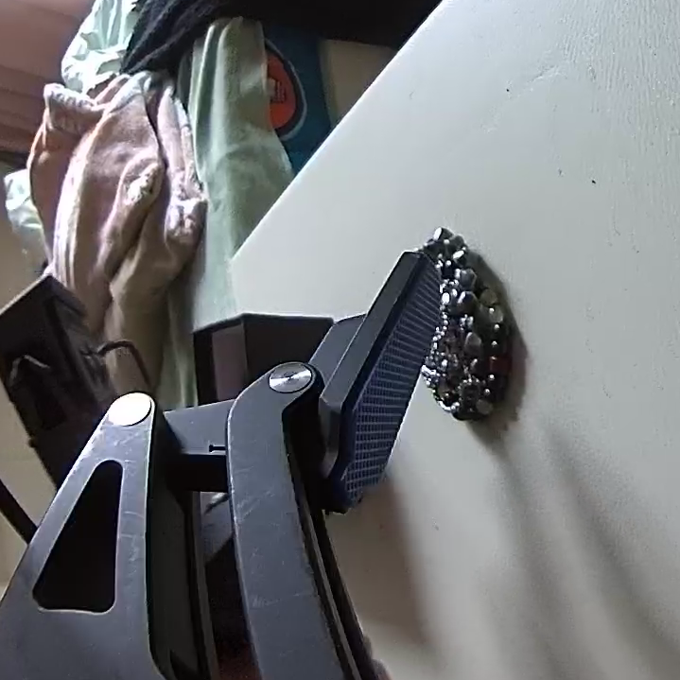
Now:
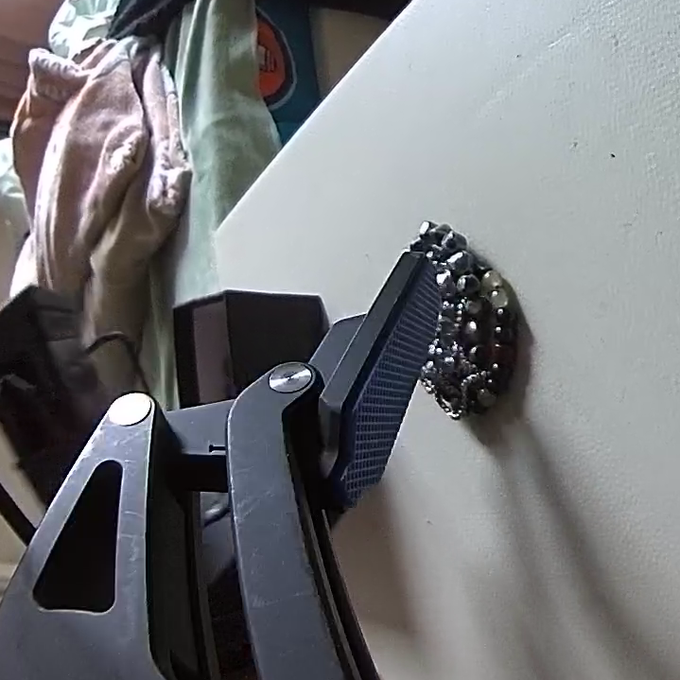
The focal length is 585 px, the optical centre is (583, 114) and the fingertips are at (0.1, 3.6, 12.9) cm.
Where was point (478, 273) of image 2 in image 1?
[476, 290]
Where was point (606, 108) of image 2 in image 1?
[588, 135]
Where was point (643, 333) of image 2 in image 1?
[628, 342]
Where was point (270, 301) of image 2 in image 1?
[286, 323]
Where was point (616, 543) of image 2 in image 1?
[612, 544]
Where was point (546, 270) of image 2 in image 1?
[538, 283]
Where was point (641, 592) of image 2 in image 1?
[638, 590]
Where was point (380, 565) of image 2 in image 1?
[391, 569]
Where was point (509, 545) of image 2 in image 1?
[514, 547]
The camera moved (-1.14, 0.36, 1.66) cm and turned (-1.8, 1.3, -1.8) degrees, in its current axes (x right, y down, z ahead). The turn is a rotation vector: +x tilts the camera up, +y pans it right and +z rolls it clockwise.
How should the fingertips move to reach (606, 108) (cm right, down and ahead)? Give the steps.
Match in image 1: (588, 135)
Lens distortion: small
With the camera's turn undone = (588, 135) rotated by (1.8, -1.3, 1.8) degrees = (574, 117)
Shift in x = 574 - 606 = -32 px
Pixels from centre = 574 - 583 = -9 px
Depth = (focal length × move right - pixels from centre × move ahead) / shift = (585 × (-1.14) - (-9) × 1.66) / (-32) = (-666.9 - (-14.94)) / (-32) = -651.96 / (-32) = 20.4 cm
Right of the camera = (x - centre x) × depth / focal length = (606 - 583) × 20.4 / 585 = 0.8 cm
Down from the camera = (y - centre y) × depth / focal length = (108 - 114) × 20.4 / 585 = -0.2 cm
From the fingertips = (right, down, depth) - fingertips = (0.8, -0.2, 20.4) - (0.1, 3.6, 12.9) = (0.7, -3.8, 7.5) cm
Would closing now pinch that exact spot? no
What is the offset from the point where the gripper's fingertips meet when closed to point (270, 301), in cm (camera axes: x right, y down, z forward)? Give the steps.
Match in image 1: (286, 323)
Lens distortion: too large to triangulate
Estimated depth ≈ 25.9 cm
Right of the camera ≈ -16.1 cm
Down from the camera ≈ 9.6 cm
From the fingertips = (right, down, depth) - fingertips = (-16.1, 9.6, 25.9) - (0.1, 3.6, 12.9) = (-16.2, 6.0, 13.0) cm
Would closing now pinch that exact spot? no
